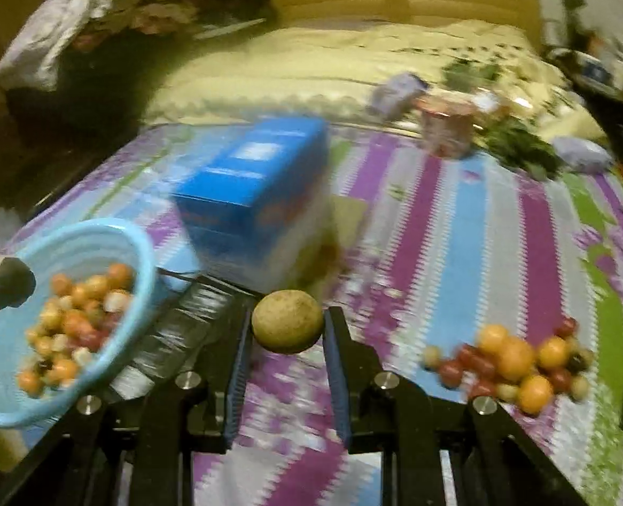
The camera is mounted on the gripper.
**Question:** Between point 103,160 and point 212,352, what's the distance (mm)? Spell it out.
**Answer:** one thousand four hundred millimetres

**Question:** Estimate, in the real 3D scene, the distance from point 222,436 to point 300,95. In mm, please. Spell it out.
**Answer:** eight hundred twenty-five millimetres

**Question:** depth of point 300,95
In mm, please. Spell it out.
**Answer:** seven hundred sixty-three millimetres

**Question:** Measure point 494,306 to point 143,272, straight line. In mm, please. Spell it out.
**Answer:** four hundred six millimetres

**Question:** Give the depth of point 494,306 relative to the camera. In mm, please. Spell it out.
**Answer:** three hundred fifty millimetres

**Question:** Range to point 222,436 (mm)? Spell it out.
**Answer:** sixty-six millimetres

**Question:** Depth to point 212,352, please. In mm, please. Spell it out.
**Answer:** ninety-three millimetres

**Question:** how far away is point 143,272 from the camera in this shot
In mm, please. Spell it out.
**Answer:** three hundred twenty-one millimetres

